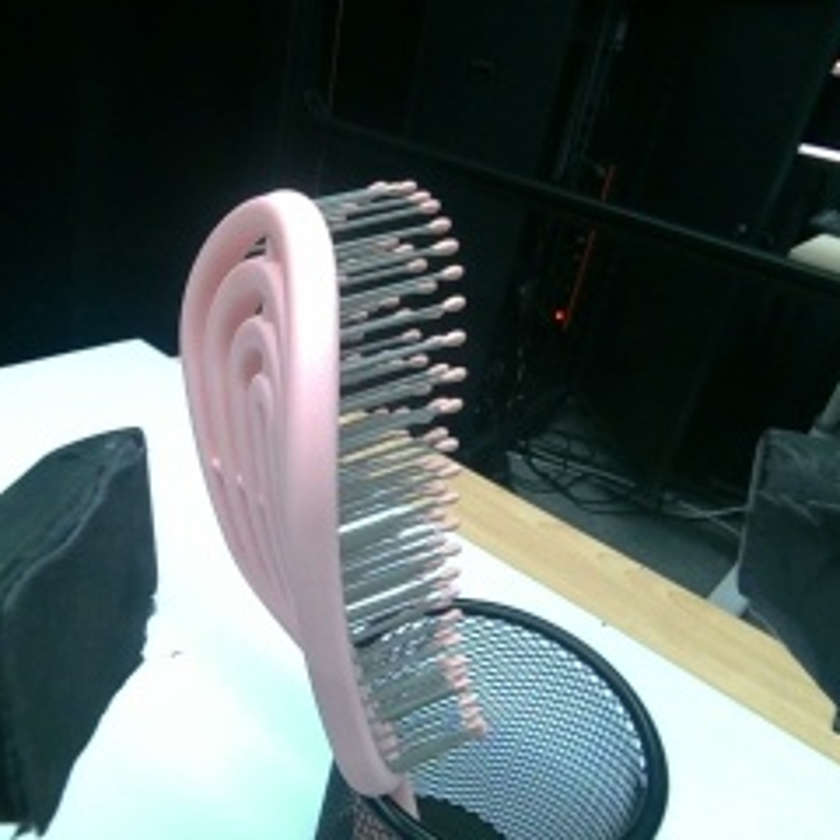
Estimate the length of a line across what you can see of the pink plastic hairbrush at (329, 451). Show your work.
Actual size: about 9.8 cm
Endpoints: (317, 200), (345, 774)
Size in the image = sqrt((345 - 317)^2 + (774 - 200)^2) = 575 px
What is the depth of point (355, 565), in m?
0.130
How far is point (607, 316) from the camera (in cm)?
192.9
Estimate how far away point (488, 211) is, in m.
1.552
